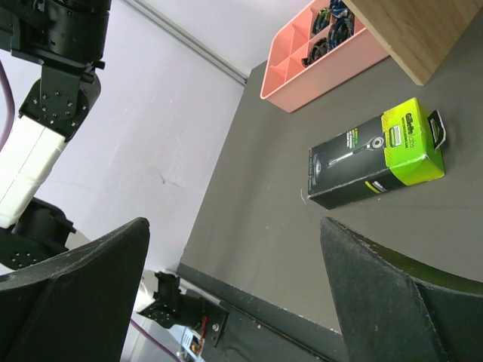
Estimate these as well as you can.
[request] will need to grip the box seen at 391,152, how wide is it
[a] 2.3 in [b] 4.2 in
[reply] b
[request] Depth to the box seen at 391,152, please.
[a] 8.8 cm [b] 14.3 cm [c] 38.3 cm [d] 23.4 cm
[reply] c
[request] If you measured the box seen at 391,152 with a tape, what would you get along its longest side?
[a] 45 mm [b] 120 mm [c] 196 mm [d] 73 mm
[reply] c
